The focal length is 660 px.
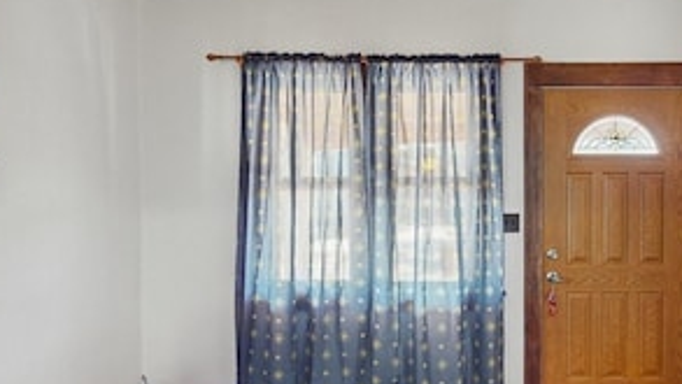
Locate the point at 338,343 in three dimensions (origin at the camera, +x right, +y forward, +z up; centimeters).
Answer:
(0, 393, -89)

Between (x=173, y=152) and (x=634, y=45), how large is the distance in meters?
2.93

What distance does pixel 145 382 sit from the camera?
425 centimetres

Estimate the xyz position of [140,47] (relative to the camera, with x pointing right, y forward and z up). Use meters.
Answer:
(-1.20, 4.26, 0.89)

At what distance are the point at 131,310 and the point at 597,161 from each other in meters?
2.96

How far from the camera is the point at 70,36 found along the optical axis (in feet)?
11.4

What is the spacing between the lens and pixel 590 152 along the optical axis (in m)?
3.96

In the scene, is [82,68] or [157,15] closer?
[82,68]

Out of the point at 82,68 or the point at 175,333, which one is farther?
the point at 175,333

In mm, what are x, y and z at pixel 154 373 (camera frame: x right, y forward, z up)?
(-1127, 4258, -1122)

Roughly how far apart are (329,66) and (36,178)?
1.69 meters

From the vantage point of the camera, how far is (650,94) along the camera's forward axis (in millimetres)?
3913

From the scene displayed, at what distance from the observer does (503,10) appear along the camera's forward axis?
13.1 feet

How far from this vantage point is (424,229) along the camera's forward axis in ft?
12.8

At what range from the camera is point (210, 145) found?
4.22m

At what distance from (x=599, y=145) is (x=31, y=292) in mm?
3161

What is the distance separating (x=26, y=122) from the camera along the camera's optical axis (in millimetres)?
3095

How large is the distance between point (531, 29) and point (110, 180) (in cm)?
262

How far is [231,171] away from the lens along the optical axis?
166 inches

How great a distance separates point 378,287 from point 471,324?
60 centimetres
